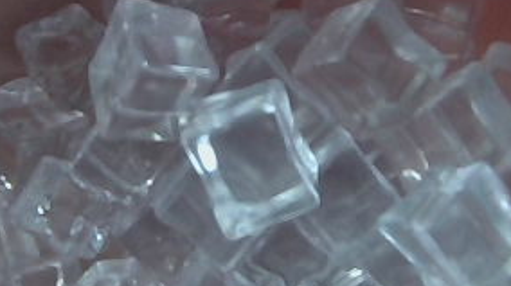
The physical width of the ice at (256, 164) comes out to 2.2 cm.
